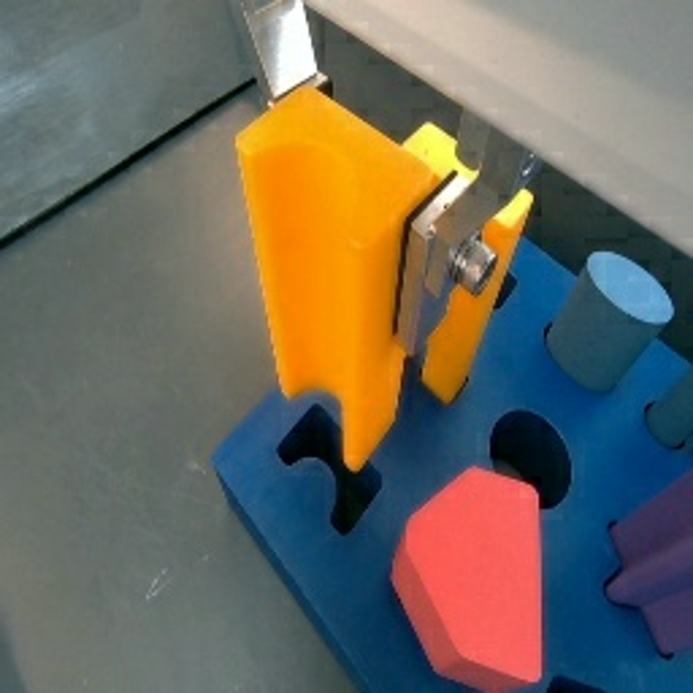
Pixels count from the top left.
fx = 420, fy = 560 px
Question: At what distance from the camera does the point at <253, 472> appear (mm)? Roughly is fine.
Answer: 219

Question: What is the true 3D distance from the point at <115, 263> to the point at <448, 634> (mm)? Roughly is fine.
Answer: 323

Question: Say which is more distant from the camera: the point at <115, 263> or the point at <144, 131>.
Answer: point at <144, 131>

